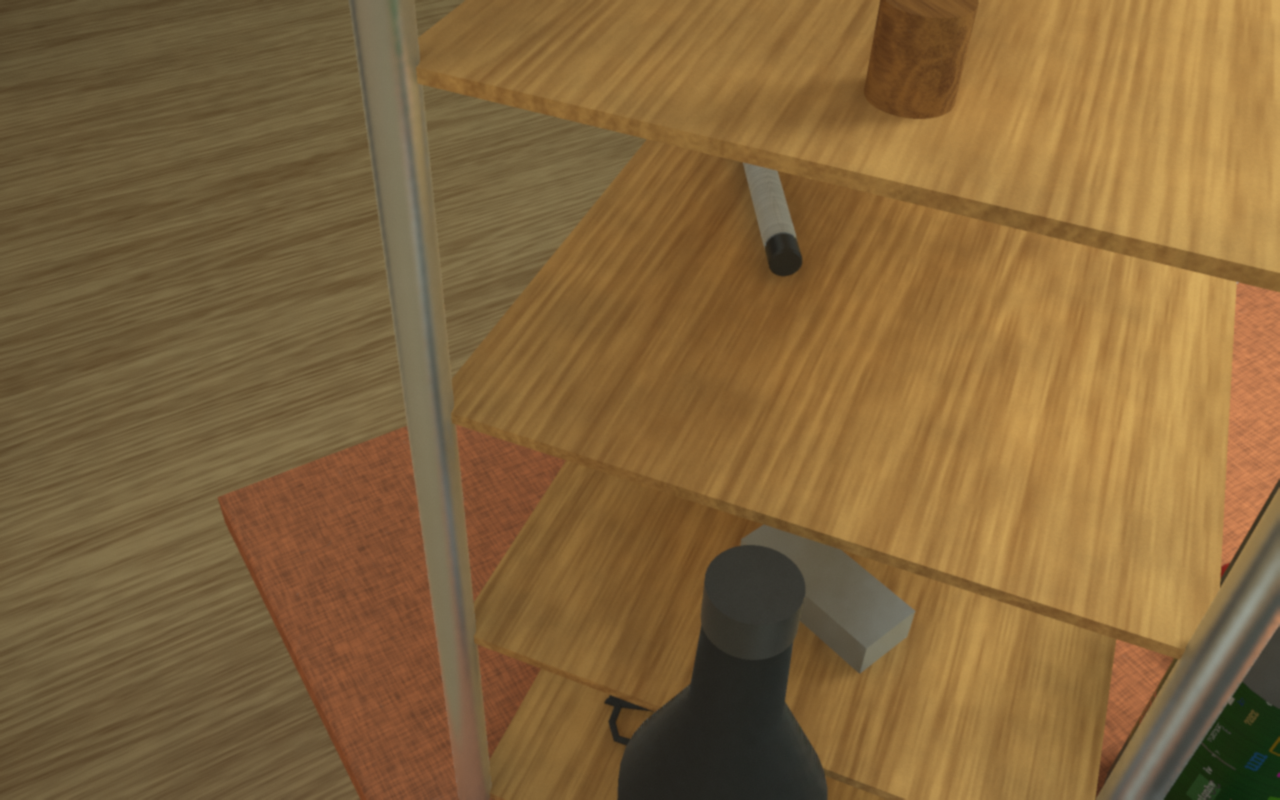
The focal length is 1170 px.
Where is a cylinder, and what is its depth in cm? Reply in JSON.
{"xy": [919, 56], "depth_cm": 31.3}
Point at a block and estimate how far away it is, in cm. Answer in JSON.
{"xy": [841, 599], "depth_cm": 52.1}
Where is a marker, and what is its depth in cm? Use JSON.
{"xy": [774, 220], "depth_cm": 50.4}
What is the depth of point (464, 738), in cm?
56.8
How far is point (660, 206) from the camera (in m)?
0.54
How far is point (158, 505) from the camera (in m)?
1.63
